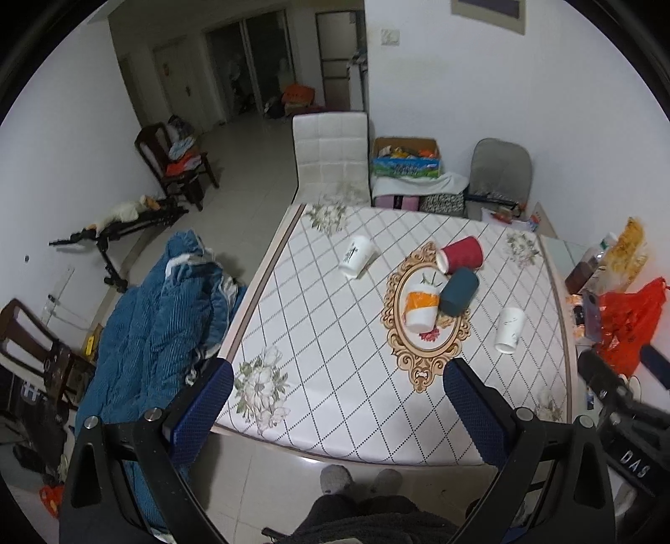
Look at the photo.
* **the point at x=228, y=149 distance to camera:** 9.6ft
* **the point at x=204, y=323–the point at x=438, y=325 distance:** 2.8ft
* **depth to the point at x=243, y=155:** 8.9ft
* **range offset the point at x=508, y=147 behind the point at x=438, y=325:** 1.6ft
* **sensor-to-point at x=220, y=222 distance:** 6.4ft
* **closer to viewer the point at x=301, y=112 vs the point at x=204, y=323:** The point at x=204, y=323
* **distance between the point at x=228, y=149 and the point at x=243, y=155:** 1.5ft
